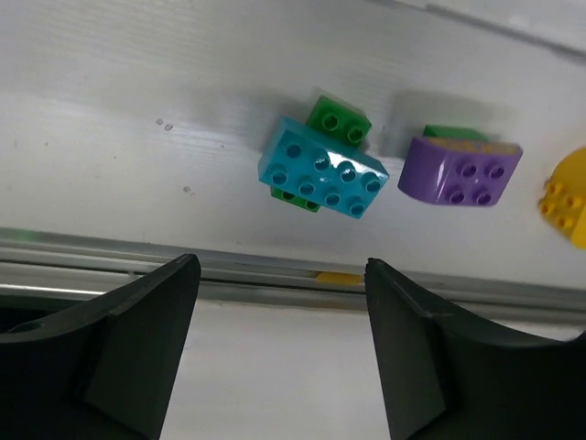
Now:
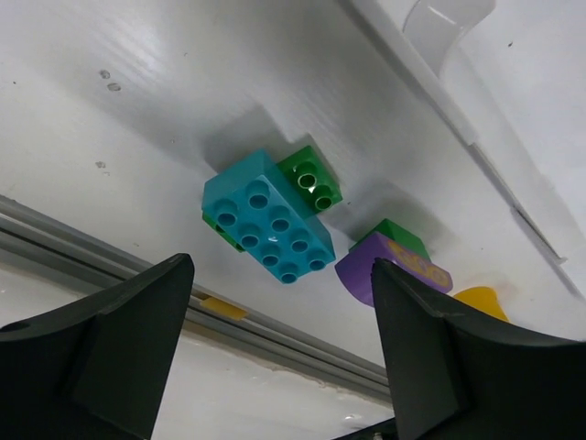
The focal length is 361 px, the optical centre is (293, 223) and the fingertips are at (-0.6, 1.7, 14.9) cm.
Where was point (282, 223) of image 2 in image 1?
[324, 163]
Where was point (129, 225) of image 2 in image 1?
[225, 228]
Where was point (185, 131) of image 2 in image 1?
[226, 134]
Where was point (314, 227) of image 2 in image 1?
[356, 157]
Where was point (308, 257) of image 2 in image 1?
[362, 183]
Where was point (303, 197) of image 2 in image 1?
[338, 139]
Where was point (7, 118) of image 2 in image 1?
[121, 184]
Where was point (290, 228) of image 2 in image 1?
[334, 165]
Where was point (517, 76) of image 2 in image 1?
out of view
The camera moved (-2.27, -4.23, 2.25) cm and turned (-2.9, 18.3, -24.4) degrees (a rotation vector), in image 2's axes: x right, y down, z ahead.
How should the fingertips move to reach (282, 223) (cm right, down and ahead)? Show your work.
In image 1: (324, 163)
Lens distortion: small
With the camera's turn undone = (324, 163) rotated by (2.9, -18.3, 24.4) degrees = (237, 138)
Disparity in y = 138 − 223 = -85 px
Pixels from centre = 138 − 223 = -85 px
Depth = (focal length × move down − pixels from centre × move ahead) ÷ disparity = (361 × (-4.23) − (-85) × 2.25) ÷ (-85) = (-1527.03 − (-191.25)) ÷ (-85) = -1335.78 ÷ (-85) = 15.7 cm
Right of the camera = (x − centre x) × depth ÷ focal length = (282 − 293) × 15.7 ÷ 361 = -0.5 cm
Down from the camera = (y − centre y) × depth ÷ focal length = (223 − 223) × 15.7 ÷ 361 = 0.0 cm
Offset = (right, down, depth) − fingertips = (-0.5, 0.0, 15.7) − (-0.6, 1.7, 14.9) = (0.1, -1.7, 0.8) cm
If I closed now, would that point be between the fingertips? no
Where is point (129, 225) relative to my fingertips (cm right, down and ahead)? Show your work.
In image 1: (225, 228)
Lens distortion: small
With the camera's turn undone = (225, 228) rotated by (2.9, -18.3, 24.4) degrees = (106, 151)
Disparity in y = 151 − 225 = -74 px
Pixels from centre = 151 − 223 = -72 px
Depth = (focal length × move down − pixels from centre × move ahead) ÷ disparity = (361 × (-4.23) − (-72) × 2.25) ÷ (-74) = (-1527.03 − (-162)) ÷ (-74) = -1365.03 ÷ (-74) = 18.4 cm
Right of the camera = (x − centre x) × depth ÷ focal length = (129 − 293) × 18.4 ÷ 361 = -8.4 cm
Down from the camera = (y − centre y) × depth ÷ focal length = (225 − 223) × 18.4 ÷ 361 = 0.1 cm
Offset = (right, down, depth) − fingertips = (-8.4, 0.1, 18.4) − (-0.6, 1.7, 14.9) = (-7.8, -1.6, 3.5) cm
If I closed now, would that point be between the fingertips? no
